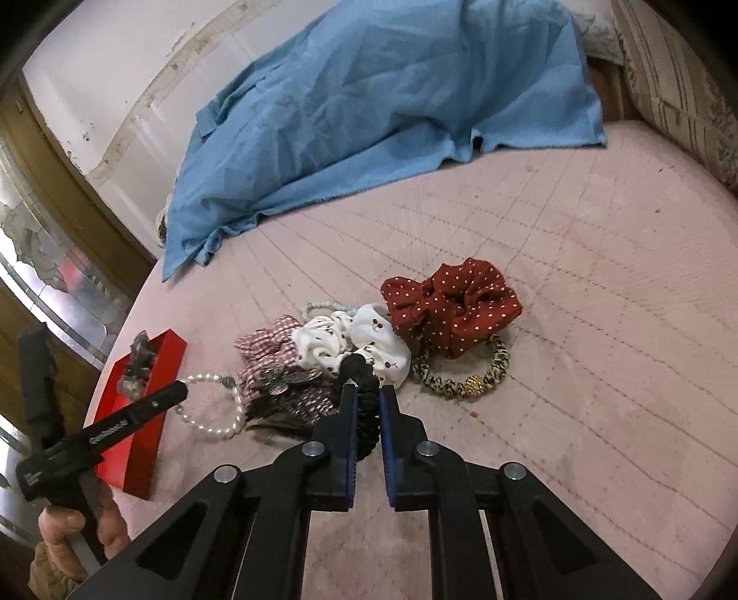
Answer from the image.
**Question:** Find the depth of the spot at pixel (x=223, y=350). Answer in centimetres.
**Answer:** The depth is 30.1cm.

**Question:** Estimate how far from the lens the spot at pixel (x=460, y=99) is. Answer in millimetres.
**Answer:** About 310mm from the camera.

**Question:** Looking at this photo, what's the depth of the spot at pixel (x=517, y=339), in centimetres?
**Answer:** Somewhere near 16.8cm.

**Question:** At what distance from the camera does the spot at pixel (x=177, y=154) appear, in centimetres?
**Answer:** That's 72.7cm.

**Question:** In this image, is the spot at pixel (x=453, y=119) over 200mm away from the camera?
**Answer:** Yes.

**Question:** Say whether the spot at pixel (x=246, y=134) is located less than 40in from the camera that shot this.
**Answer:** Yes.

